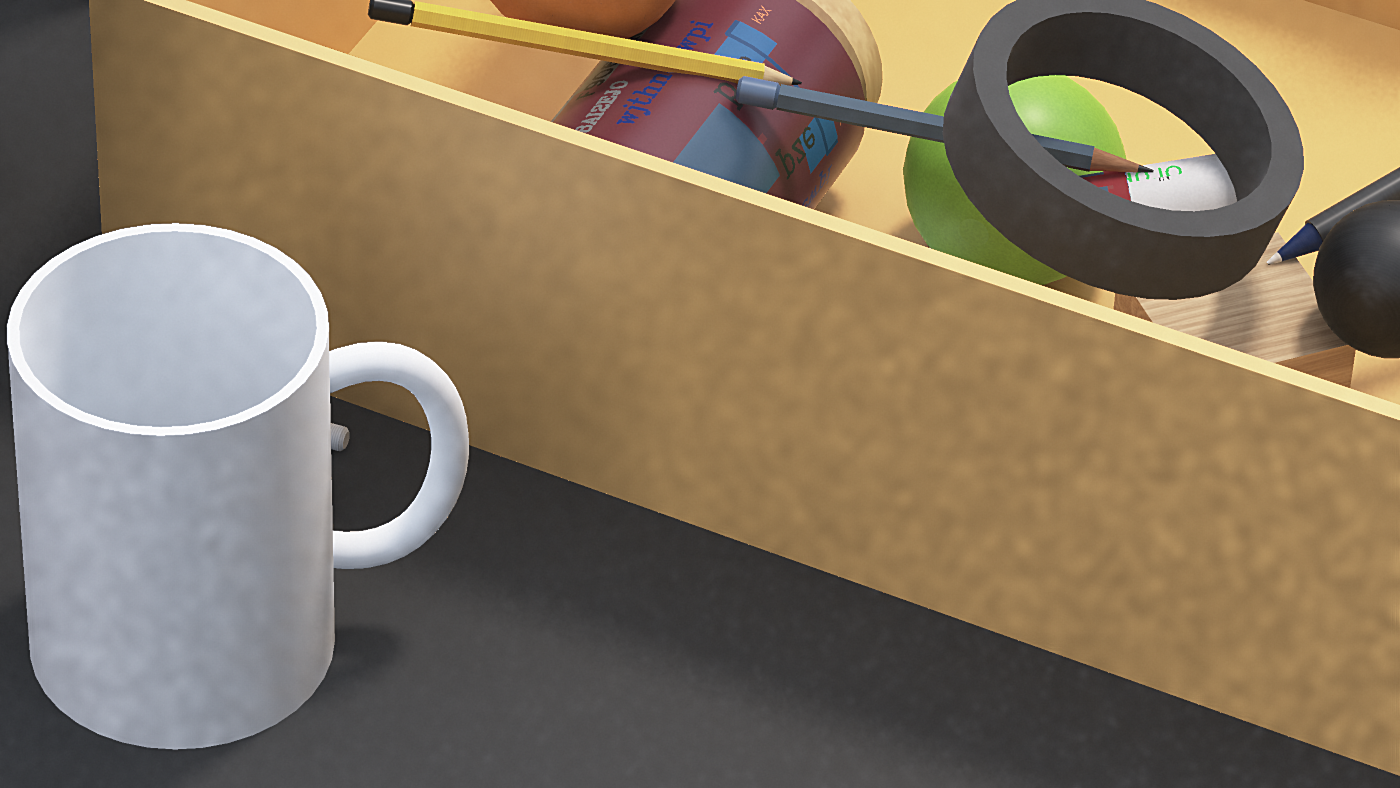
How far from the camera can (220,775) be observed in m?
1.419

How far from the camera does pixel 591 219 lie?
144.1 centimetres

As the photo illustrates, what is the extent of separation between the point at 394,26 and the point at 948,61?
16.8 cm

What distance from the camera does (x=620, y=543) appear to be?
148.9cm

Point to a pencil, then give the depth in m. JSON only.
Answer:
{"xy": [570, 41], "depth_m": 1.505}

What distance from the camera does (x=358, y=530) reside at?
149.0cm

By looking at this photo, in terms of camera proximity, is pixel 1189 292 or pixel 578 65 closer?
pixel 1189 292

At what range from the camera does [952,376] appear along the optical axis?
141.7cm

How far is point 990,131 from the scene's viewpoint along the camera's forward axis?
1.439 m

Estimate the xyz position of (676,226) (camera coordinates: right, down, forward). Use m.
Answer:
(-0.006, -0.044, 1.429)

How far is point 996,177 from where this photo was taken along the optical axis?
4.725 feet

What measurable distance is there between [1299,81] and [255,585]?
410 mm

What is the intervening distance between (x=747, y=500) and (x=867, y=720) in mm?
76

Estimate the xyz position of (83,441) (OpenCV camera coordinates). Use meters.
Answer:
(-0.154, 0.012, 1.359)

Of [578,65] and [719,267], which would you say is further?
[578,65]

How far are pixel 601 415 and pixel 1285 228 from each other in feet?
0.759

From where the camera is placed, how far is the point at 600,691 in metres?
1.447

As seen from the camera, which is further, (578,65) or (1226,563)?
(578,65)
